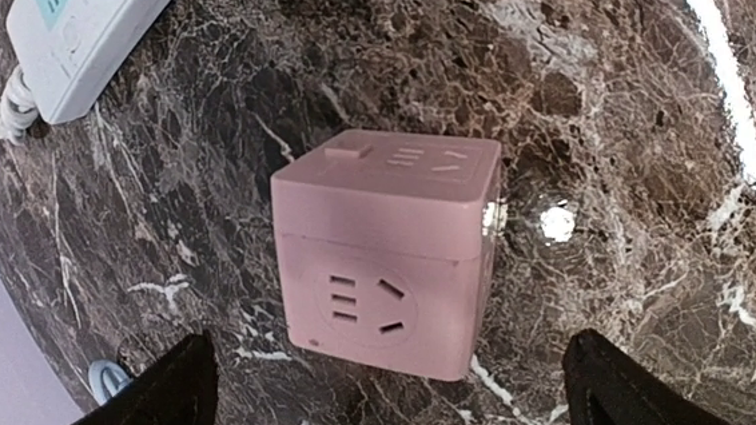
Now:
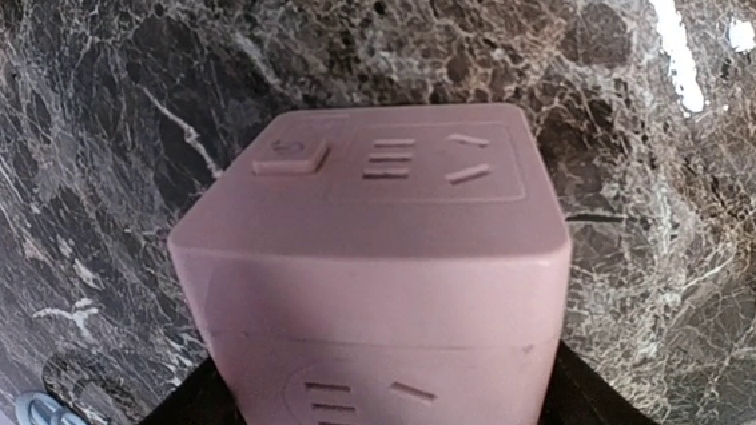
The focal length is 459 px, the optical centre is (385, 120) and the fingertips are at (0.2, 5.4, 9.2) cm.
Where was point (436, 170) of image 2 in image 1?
[428, 165]
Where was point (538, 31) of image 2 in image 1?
[515, 91]
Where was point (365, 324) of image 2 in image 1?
[369, 233]
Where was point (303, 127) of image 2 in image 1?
[358, 137]
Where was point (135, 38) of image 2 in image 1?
[253, 80]
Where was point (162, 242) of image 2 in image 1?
[253, 228]
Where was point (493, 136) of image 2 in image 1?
[471, 154]
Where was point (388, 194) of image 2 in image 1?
[396, 171]
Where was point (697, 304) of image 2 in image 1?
[659, 314]
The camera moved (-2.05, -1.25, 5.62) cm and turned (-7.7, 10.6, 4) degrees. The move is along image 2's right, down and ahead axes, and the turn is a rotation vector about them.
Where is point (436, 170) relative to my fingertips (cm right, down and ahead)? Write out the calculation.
In image 1: (428, 165)
Lens distortion: small
With the camera's turn undone = (428, 165) rotated by (7.7, -10.6, -4) degrees = (344, 103)
Shift in x = 344 - 436 = -92 px
Pixels from centre = 344 - 385 = -41 px
Depth = (focal length · move right - pixels from centre · move ahead) / shift = (459 · (-2.05) - (-41) · 5.62) / (-92) = (-940.95 - (-230.42)) / (-92) = -710.53 / (-92) = 7.7 cm
Right of the camera = (x - centre x) · depth / focal length = (436 - 385) · 7.7 / 459 = 0.9 cm
Down from the camera = (y - centre y) · depth / focal length = (170 - 120) · 7.7 / 459 = 0.8 cm
From the fingertips = (right, down, depth) - fingertips = (0.9, 0.8, 7.7) - (0.2, 5.4, 9.2) = (0.7, -4.6, -1.5) cm
If I closed now, would that point be between the fingertips? no
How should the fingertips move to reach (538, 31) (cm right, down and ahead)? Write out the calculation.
In image 1: (515, 91)
Lens distortion: small
With the camera's turn undone = (515, 91) rotated by (7.7, -10.6, -4) degrees = (424, 24)
Shift in x = 424 - 538 = -114 px
Pixels from centre = 424 - 385 = 39 px
Depth = (focal length · move right - pixels from centre · move ahead) / shift = (459 · (-2.05) - 39 · 5.62) / (-114) = (-940.95 - 219.18) / (-114) = -1160.13 / (-114) = 10.2 cm
Right of the camera ≈ 3.6 cm
Down from the camera ≈ -2.1 cm
From the fingertips = (right, down, depth) - fingertips = (3.6, -2.1, 10.2) - (0.2, 5.4, 9.2) = (3.4, -7.5, 1.0) cm
If I closed now, would that point be between the fingertips? no
